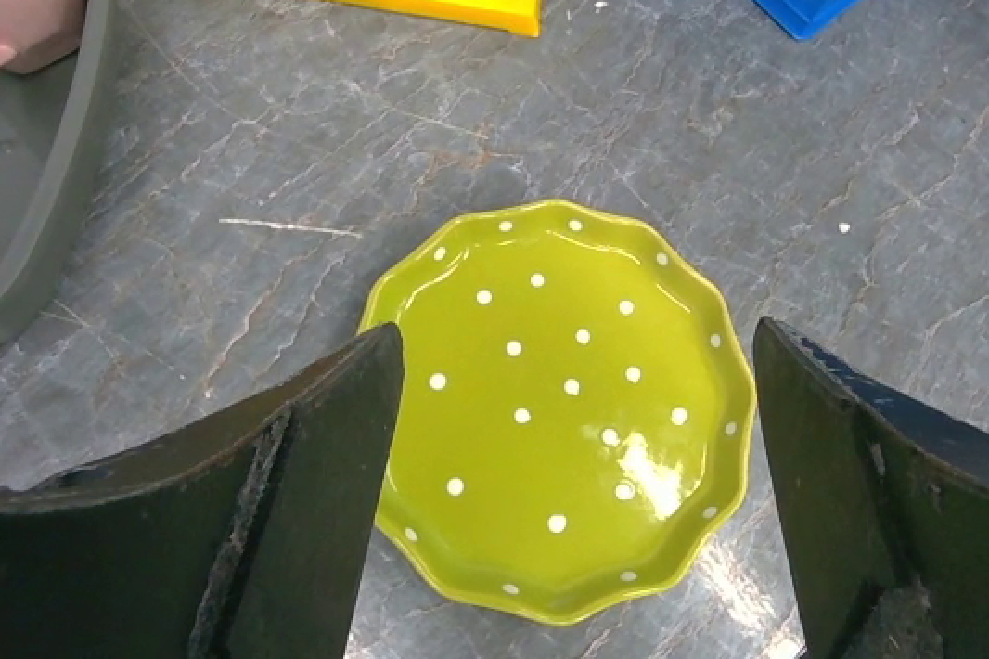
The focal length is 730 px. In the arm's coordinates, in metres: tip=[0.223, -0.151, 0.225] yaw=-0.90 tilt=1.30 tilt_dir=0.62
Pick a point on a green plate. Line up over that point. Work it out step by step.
Green plate: pixel (568, 459)
Where the gripper would land: (508, 468)
Offset right in the picture ~ 0.029 m
Offset up in the picture ~ 0.004 m
Picture right, in the arm's axes = (cos(yaw), sin(yaw)) = (cos(-0.90), sin(-0.90)) = (0.622, -0.783)
Picture up, in the arm's axes = (-sin(yaw), cos(yaw)) = (0.783, 0.622)
Move = offset right * picture right + offset up * picture up = 0.029 * (0.622, -0.783) + 0.004 * (0.783, 0.622) = (0.021, -0.020) m
New position = tip + move = (0.223, -0.151) + (0.021, -0.020) = (0.244, -0.171) m
Distance to move = sqrt(0.021**2 + (-0.020)**2) = 0.029 m
Lined up before the move (within 0.02 m)? 0.029 >= 0.02, so no
